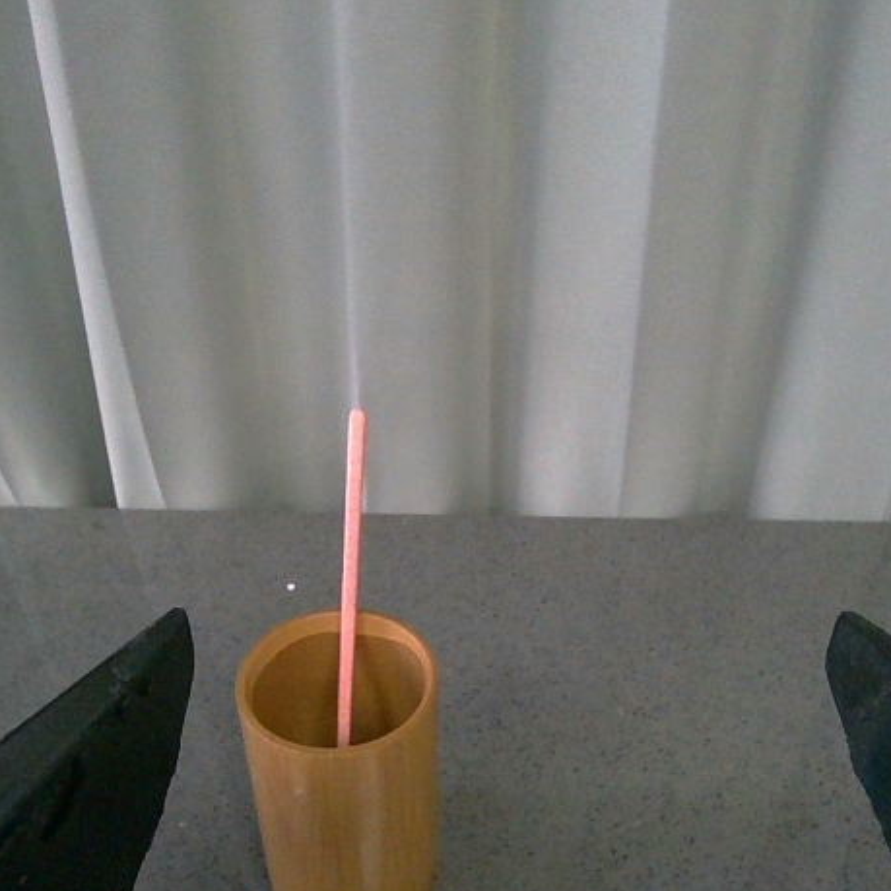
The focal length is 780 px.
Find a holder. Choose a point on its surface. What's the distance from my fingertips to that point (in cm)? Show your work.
Where the fingertips would meet: at (492, 632), depth: about 10.0 cm
Holder: at (340, 767), depth: about 28.2 cm
Forward = object depth - fingertip depth = 28.2 - 10.0 = 18.2 cm
Right of the fingertips: about -4.1 cm
Down from the fingertips: about 9.1 cm
Distance = sqrt(forward^2 + right^2 + down^2) = sqrt(18.2^2 + (-4.1)^2 + 9.1^2) = 20.8 cm
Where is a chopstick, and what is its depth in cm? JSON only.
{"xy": [348, 565], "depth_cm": 33.6}
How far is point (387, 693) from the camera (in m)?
0.356
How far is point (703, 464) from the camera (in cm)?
63.0
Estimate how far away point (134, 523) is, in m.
0.635
